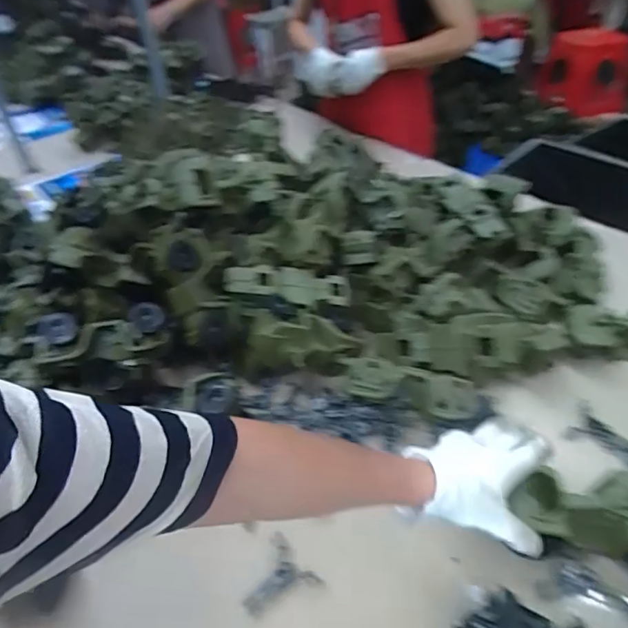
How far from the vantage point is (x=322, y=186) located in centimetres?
85.6

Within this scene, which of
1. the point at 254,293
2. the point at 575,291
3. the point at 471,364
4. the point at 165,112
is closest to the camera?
the point at 471,364

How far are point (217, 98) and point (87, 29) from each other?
114.7 cm

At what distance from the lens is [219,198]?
2.500ft

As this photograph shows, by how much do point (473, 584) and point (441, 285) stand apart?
350 mm

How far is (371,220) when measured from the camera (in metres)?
0.80

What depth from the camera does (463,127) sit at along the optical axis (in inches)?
102.72

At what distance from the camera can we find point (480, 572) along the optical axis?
1.895 ft

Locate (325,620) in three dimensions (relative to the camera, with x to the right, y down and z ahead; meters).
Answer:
(0.011, 0.314, 0.547)

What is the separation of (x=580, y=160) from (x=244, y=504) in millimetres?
1303

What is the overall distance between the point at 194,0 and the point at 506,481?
87.84 inches

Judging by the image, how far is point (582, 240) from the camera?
35.12 inches

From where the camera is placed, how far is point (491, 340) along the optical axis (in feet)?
2.14

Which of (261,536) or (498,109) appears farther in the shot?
(498,109)

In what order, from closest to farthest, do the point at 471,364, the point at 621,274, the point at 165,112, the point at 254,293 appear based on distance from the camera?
the point at 471,364, the point at 254,293, the point at 621,274, the point at 165,112

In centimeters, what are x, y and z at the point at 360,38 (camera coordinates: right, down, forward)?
(11.9, -70.7, 128.4)

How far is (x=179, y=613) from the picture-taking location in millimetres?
551

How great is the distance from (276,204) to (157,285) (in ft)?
0.96

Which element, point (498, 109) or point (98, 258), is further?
point (498, 109)

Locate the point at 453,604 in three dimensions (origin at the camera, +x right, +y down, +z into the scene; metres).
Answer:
(0.141, 0.295, 0.548)

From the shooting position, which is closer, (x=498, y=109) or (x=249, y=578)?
(x=249, y=578)

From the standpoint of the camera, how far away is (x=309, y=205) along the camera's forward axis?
0.82 meters

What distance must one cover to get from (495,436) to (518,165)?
984mm
